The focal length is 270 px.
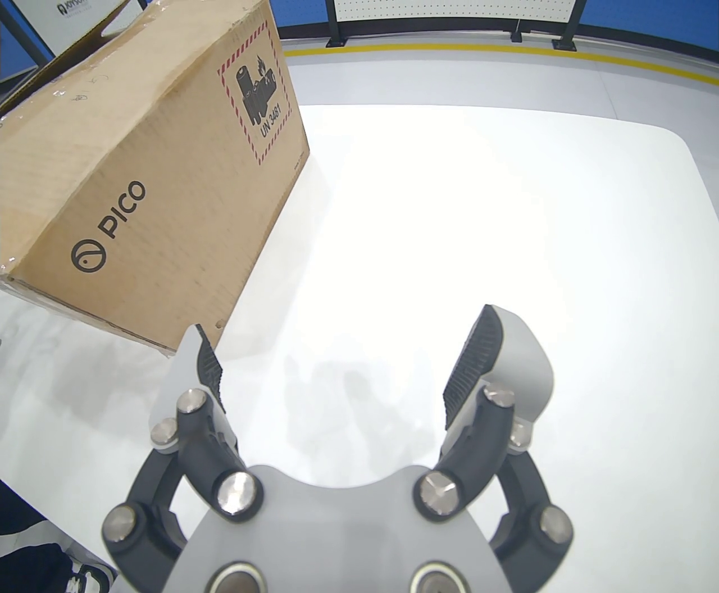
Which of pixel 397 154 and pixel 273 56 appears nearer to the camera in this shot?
pixel 273 56

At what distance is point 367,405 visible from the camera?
0.226 meters

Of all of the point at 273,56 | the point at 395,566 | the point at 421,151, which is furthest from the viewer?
the point at 421,151

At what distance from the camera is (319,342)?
0.840ft

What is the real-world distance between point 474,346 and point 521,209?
25.8 cm

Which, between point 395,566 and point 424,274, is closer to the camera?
point 395,566

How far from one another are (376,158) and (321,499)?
1.198 ft

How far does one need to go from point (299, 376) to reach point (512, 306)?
0.203 meters

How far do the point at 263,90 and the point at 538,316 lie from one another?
0.323 meters

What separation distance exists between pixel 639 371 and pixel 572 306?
0.070 meters

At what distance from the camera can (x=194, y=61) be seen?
0.570ft

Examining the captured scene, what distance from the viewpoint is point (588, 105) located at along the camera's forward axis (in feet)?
4.209

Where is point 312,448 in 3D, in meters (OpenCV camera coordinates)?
(-0.031, 0.126, 0.218)

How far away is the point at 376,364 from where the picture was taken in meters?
0.239

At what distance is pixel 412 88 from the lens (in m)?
1.522

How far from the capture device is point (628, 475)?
17.5 centimetres

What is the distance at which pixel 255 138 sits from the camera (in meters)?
0.253

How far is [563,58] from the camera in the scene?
58.35 inches

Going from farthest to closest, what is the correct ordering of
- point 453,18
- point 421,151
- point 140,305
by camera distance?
point 453,18 → point 421,151 → point 140,305

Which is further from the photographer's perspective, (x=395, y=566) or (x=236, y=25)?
(x=236, y=25)

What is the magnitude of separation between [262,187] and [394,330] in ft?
0.657

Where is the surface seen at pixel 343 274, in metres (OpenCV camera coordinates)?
(-0.008, -0.017, 0.283)

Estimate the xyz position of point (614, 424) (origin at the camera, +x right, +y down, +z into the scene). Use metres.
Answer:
(0.201, 0.100, 0.191)
